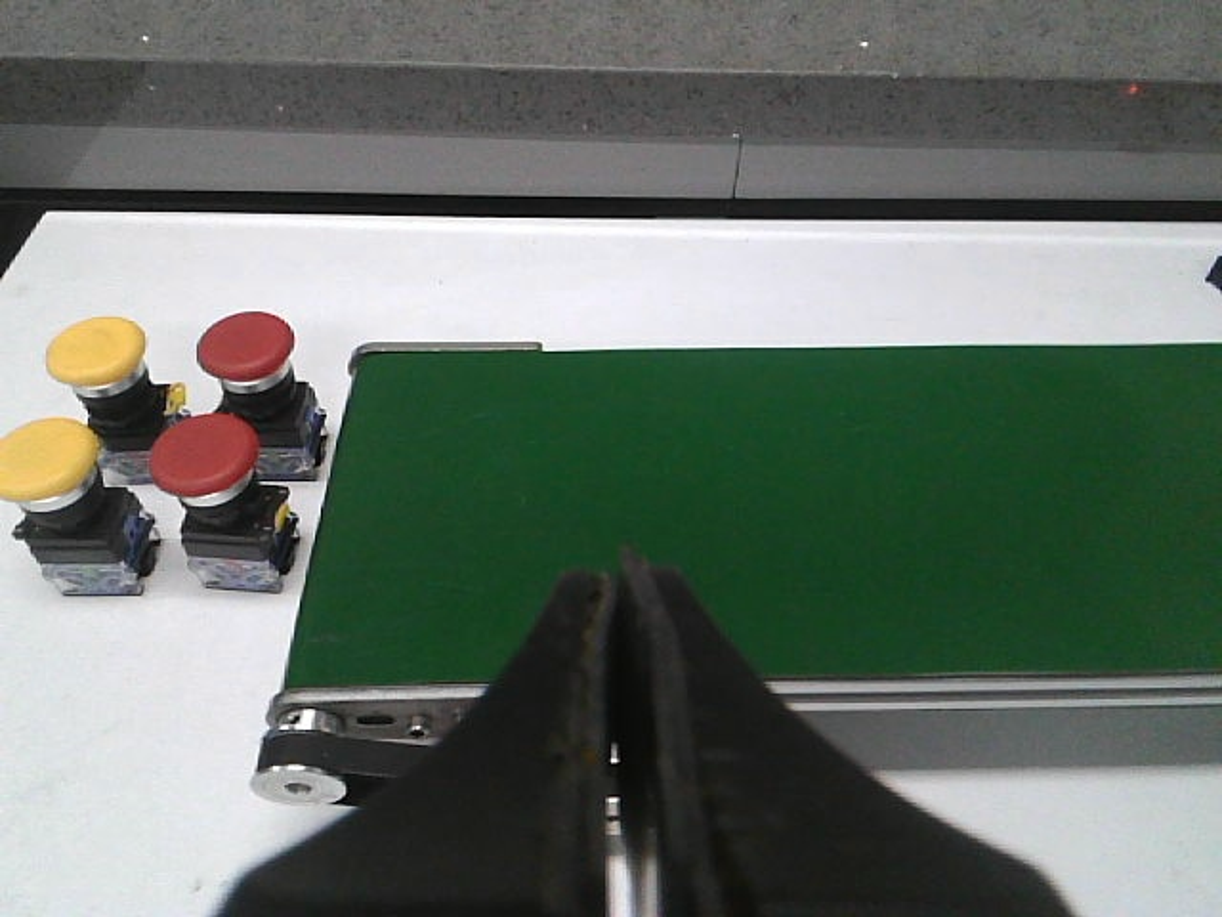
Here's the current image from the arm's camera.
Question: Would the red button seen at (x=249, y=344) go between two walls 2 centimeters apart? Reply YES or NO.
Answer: NO

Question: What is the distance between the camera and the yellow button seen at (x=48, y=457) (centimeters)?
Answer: Somewhere near 33.9 centimeters.

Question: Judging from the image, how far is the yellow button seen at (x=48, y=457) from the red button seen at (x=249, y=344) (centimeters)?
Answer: About 8.2 centimeters apart.

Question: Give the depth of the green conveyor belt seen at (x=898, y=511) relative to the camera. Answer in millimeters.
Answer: The depth is 337 millimeters.

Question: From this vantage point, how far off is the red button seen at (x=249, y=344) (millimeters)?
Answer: It's roughly 381 millimeters from the lens.

